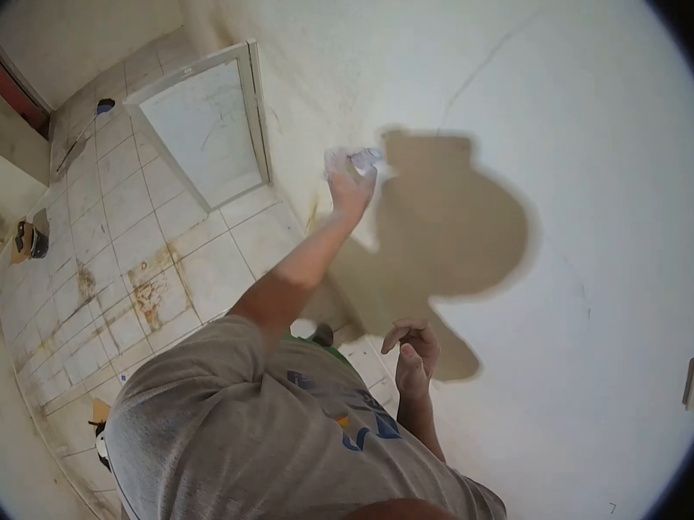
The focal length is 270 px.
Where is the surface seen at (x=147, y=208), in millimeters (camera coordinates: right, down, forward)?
(-1213, -314, 1277)

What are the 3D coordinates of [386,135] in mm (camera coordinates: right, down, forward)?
(68, -206, 408)

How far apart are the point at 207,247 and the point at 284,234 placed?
439mm

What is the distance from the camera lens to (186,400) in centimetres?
16.0

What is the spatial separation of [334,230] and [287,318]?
0.549ft

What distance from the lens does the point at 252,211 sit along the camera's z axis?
4.656 ft

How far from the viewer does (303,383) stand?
365 mm

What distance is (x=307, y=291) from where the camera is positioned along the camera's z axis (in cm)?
42.8

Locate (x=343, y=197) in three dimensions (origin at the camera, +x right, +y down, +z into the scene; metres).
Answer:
(-0.005, -0.107, 0.448)

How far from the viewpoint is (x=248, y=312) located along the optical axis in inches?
15.22

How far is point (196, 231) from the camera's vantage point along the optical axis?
4.345 ft

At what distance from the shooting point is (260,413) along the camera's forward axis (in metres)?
0.204

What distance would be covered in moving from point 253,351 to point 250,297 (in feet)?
0.372

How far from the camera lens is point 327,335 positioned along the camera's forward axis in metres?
1.341

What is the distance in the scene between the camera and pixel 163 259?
4.088 ft
